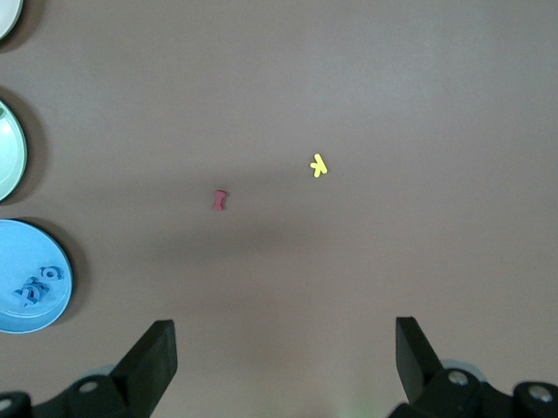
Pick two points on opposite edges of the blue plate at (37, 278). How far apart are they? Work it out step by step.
Actual size ≈ 17.3 cm
Edge pixels: (36, 228), (36, 330)
Apparent size = 330 - 228 = 102 px
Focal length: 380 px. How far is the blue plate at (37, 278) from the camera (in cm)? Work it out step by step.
Depth = focal length * actual size / apparent size = 380 * 17.3 / 102 = 64.5 cm
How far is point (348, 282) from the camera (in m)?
0.628
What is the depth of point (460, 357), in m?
0.651
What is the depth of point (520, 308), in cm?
63.3
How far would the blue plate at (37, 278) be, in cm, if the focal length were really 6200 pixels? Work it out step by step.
Depth = focal length * actual size / apparent size = 6200 * 17.3 / 102 = 1051.6 cm
